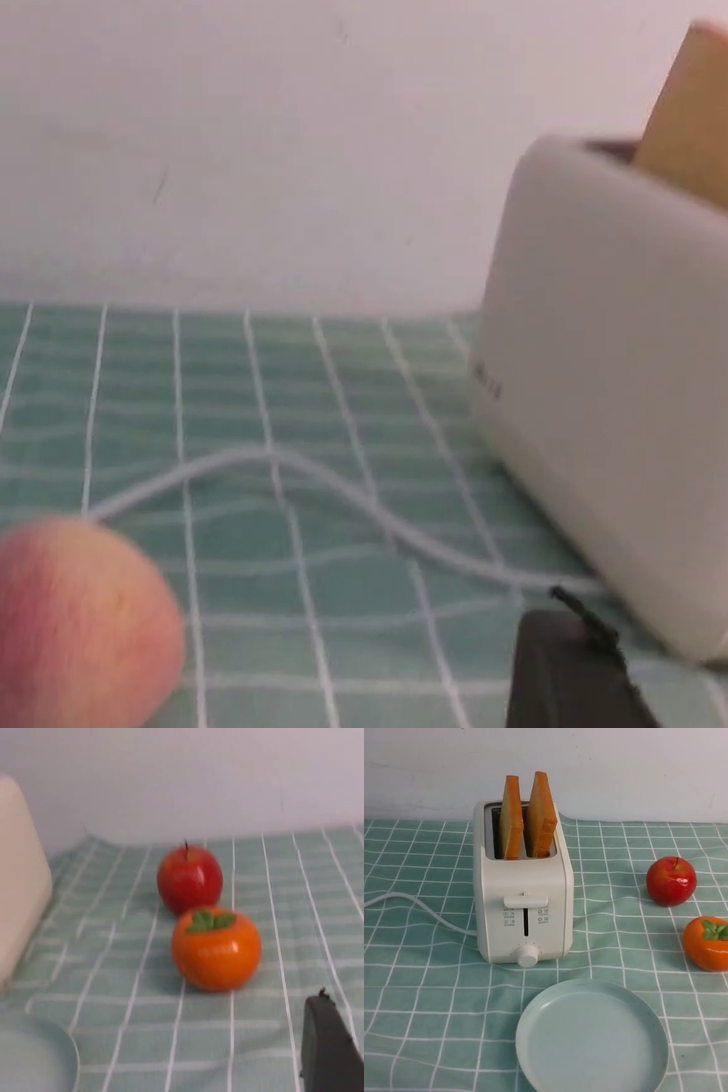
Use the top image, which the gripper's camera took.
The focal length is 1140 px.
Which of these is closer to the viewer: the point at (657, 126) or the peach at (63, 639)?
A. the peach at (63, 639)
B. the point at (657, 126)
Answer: A
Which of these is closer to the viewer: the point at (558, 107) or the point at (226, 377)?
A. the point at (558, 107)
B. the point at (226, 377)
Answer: B
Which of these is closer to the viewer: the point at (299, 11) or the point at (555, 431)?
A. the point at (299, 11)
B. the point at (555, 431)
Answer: B
